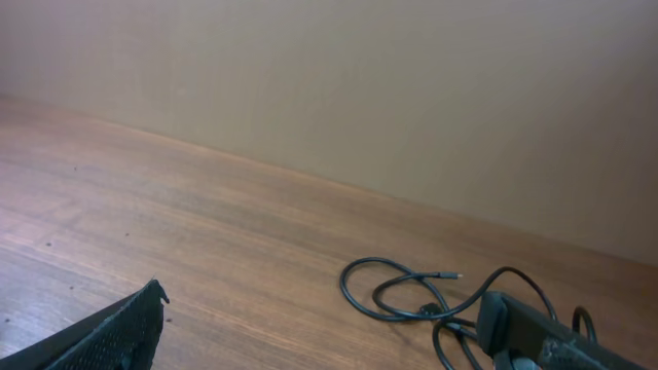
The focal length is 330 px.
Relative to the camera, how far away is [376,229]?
51.0cm

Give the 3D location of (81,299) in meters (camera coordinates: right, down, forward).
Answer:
(-0.224, 0.106, 0.303)

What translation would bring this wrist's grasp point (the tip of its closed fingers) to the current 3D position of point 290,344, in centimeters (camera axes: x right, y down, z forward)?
(-3.2, 11.1, 20.6)

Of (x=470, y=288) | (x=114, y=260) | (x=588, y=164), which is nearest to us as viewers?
(x=114, y=260)

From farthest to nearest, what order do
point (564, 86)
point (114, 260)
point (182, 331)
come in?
point (564, 86) → point (114, 260) → point (182, 331)

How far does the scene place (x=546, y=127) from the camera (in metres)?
0.536

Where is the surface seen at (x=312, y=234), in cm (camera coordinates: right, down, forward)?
(-1.9, 7.1, 46.6)

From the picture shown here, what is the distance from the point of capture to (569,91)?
51.0 cm

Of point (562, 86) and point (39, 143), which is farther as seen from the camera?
point (39, 143)

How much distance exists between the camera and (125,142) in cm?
63.5

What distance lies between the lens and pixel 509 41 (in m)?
0.503

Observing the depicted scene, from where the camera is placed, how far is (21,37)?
697mm

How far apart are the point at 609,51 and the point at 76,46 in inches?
37.29

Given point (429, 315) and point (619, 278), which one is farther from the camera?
point (619, 278)

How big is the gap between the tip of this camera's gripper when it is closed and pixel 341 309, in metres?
0.274

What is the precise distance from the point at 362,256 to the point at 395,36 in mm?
353

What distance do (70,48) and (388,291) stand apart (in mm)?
780

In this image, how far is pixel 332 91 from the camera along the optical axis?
592mm

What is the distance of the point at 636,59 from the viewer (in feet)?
1.562

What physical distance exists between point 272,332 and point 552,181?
0.525 meters

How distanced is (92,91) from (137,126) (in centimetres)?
12.0

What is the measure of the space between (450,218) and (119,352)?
58.6 cm

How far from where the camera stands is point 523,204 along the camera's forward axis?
0.588 m

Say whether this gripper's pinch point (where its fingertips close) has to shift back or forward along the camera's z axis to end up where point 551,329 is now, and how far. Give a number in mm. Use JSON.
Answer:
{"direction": "back", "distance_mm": 25}

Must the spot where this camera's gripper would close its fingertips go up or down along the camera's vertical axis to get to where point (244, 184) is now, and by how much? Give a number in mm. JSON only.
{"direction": "up", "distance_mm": 34}

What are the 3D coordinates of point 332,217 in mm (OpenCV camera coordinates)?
(11, 52, 522)

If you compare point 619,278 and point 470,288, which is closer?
point 470,288
